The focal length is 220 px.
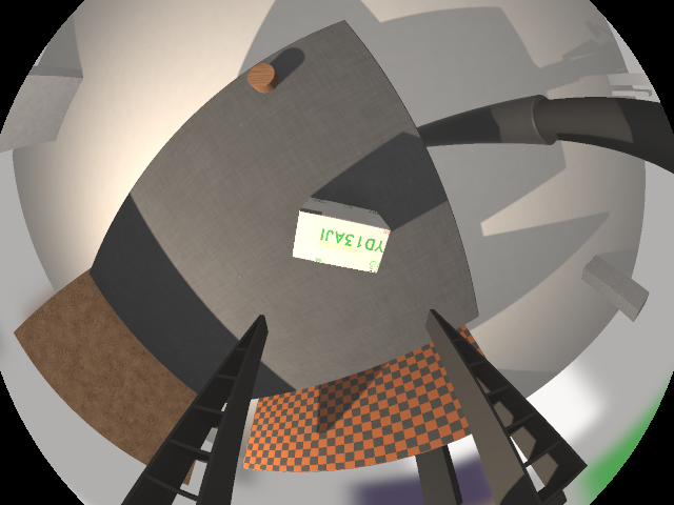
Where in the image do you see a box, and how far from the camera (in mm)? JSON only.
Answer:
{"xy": [340, 235], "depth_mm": 219}

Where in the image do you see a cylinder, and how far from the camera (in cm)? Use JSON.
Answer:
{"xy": [263, 78], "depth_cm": 19.7}

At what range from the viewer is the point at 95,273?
13.15 inches

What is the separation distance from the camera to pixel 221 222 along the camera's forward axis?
0.969ft

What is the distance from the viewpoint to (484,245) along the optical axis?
113.8cm

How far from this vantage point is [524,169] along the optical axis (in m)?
0.941

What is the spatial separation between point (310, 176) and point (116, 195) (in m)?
1.677

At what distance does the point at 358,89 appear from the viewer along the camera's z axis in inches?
8.95

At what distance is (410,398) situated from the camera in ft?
1.605

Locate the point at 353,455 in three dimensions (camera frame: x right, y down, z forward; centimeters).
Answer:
(4.3, 52.8, 40.8)

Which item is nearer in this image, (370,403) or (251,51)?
(370,403)

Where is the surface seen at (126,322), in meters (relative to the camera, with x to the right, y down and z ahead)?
(-0.578, 0.193, 0.395)

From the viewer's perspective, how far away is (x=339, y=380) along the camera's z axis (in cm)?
66.9

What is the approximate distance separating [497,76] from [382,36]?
68.2 cm

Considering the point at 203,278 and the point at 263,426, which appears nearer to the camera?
the point at 203,278

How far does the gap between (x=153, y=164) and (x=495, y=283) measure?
1.746 m

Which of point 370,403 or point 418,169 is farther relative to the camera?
point 370,403

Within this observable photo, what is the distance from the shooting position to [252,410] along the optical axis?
6.244 feet

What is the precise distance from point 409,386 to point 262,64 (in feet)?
2.456
